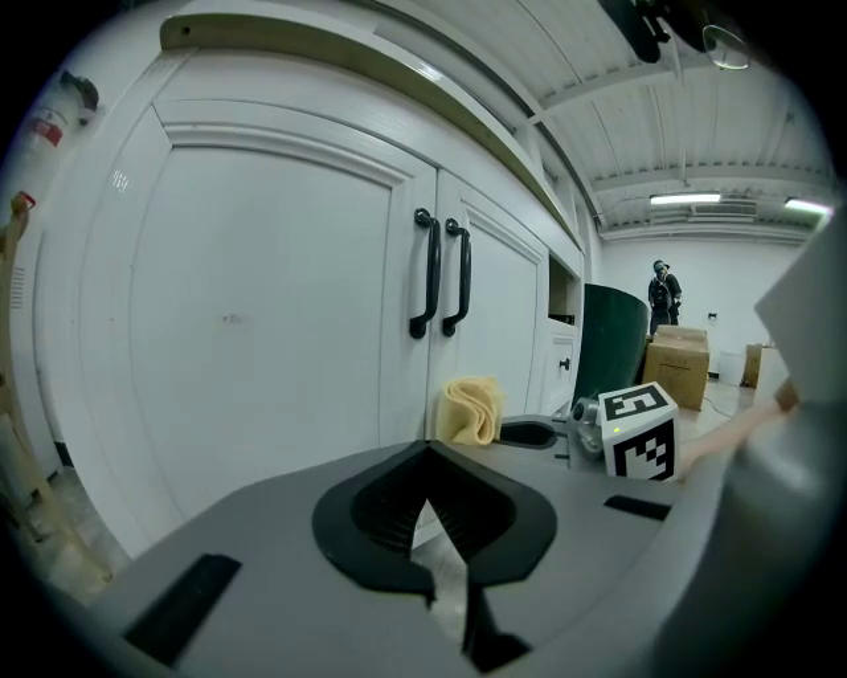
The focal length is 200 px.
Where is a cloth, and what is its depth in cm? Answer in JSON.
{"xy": [470, 409], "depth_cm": 16.4}
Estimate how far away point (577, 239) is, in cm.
48.6
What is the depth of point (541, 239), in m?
0.338
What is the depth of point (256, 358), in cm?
11.1
